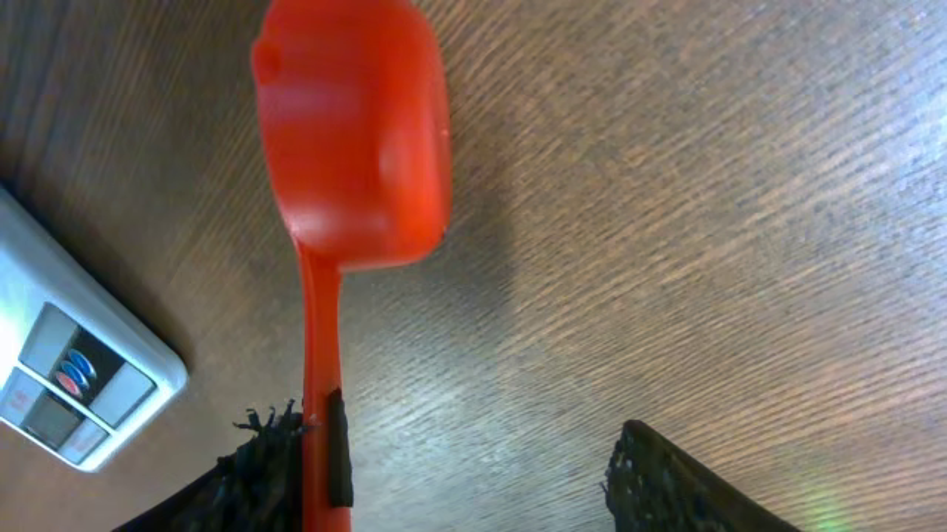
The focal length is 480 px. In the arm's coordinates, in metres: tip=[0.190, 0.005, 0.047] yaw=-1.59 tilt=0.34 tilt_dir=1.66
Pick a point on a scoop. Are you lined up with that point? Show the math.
Scoop: pixel (346, 56)
Spot straight below the gripper: (535, 299)
Error right in the image ≈ -0.029 m
Error up in the image ≈ 0.068 m
Image right, in the arm's axes = (cos(yaw), sin(yaw)) = (cos(-1.59), sin(-1.59)) = (-0.019, -1.000)
Image up, in the arm's axes = (-sin(yaw), cos(yaw)) = (1.000, -0.019)
Move = error right × image right + error up × image up = -0.029 × (-0.019, -1.000) + 0.068 × (1.000, -0.019) = (0.069, 0.028) m
Target = tip + move = (0.190, 0.005) + (0.069, 0.028) = (0.259, 0.033) m
Distance to move = √(0.069² + 0.028²) = 0.074 m
Lined up (within 0.02 m)? 0.074 ≥ 0.02, so no
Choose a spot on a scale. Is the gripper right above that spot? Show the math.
Scale: pixel (93, 376)
Spot straight below the gripper: (535, 299)
Error right in the image ≈ -0.202 m
Error up in the image ≈ -0.074 m
Image right, in the arm's axes = (cos(yaw), sin(yaw)) = (cos(-1.59), sin(-1.59)) = (-0.019, -1.000)
Image up, in the arm's axes = (-sin(yaw), cos(yaw)) = (1.000, -0.019)
Move = error right × image right + error up × image up = -0.202 × (-0.019, -1.000) + (-0.074) × (1.000, -0.019) = (-0.070, 0.203) m
Target = tip + move = (0.190, 0.005) + (-0.070, 0.203) = (0.120, 0.208) m
Distance to move = √((-0.070)² + 0.203²) = 0.215 m
Lined up (within 0.02 m)? 0.215 ≥ 0.02, so no
